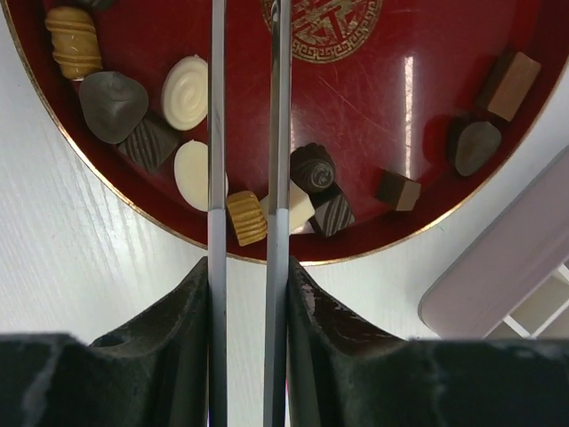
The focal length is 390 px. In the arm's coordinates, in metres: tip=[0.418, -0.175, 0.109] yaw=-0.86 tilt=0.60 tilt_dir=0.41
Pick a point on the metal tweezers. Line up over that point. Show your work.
Metal tweezers: at (277, 239)
Going straight down, the gripper lands at: (225, 211)
Offset right in the picture ≈ 0.003 m
Offset up in the picture ≈ 0.021 m (measured parallel to the ground, though from here the point appears below the landing spot)
Picture right, in the arm's axes = (cos(yaw), sin(yaw)) = (cos(-0.86), sin(-0.86)) = (0.652, -0.758)
Picture up, in the arm's axes = (-sin(yaw), cos(yaw)) = (0.758, 0.652)
Move = offset right × picture right + offset up × picture up = 0.003 × (0.652, -0.758) + 0.021 × (0.758, 0.652) = (0.018, 0.011) m
Target = tip + move = (0.418, -0.175) + (0.018, 0.011) = (0.436, -0.164) m
Distance to move = √(0.018² + 0.011²) = 0.021 m
Already lined up (within 0.02 m)? 0.021 ≥ 0.02, so no
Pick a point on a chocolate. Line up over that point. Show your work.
Chocolate: at (312, 165)
Going straight down, the gripper lands at: (225, 211)
Offset right in the picture ≈ 0.052 m
Offset up in the picture ≈ 0.022 m
Picture right, in the arm's axes = (cos(yaw), sin(yaw)) = (cos(-0.86), sin(-0.86)) = (0.652, -0.758)
Picture up, in the arm's axes = (-sin(yaw), cos(yaw)) = (0.758, 0.652)
Move = offset right × picture right + offset up × picture up = 0.052 × (0.652, -0.758) + 0.022 × (0.758, 0.652) = (0.051, -0.025) m
Target = tip + move = (0.418, -0.175) + (0.051, -0.025) = (0.469, -0.200) m
Distance to move = √(0.051² + (-0.025)²) = 0.057 m
Already lined up (within 0.02 m)? 0.057 ≥ 0.02, so no
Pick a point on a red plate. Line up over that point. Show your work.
Red plate: at (396, 57)
Going straight down, the gripper lands at: (225, 211)
Offset right in the picture ≈ 0.106 m
Offset up in the picture ≈ 0.082 m
Picture right, in the arm's axes = (cos(yaw), sin(yaw)) = (cos(-0.86), sin(-0.86)) = (0.652, -0.758)
Picture up, in the arm's axes = (-sin(yaw), cos(yaw)) = (0.758, 0.652)
Move = offset right × picture right + offset up × picture up = 0.106 × (0.652, -0.758) + 0.082 × (0.758, 0.652) = (0.131, -0.027) m
Target = tip + move = (0.418, -0.175) + (0.131, -0.027) = (0.549, -0.202) m
Distance to move = √(0.131² + (-0.027)²) = 0.134 m
Already lined up (within 0.02 m)? 0.134 ≥ 0.02, so no
